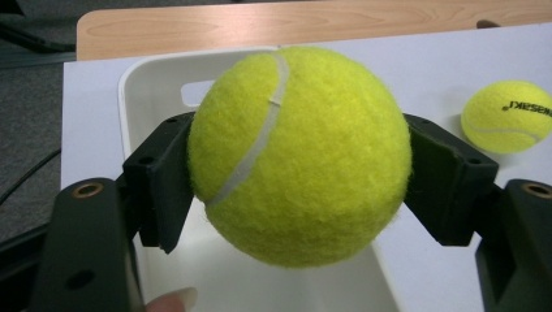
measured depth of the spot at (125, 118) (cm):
13
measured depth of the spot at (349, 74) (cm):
6
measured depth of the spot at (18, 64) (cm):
101
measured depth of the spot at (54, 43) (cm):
105
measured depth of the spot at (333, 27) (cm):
37
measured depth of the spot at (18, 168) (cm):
85
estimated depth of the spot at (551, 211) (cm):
6
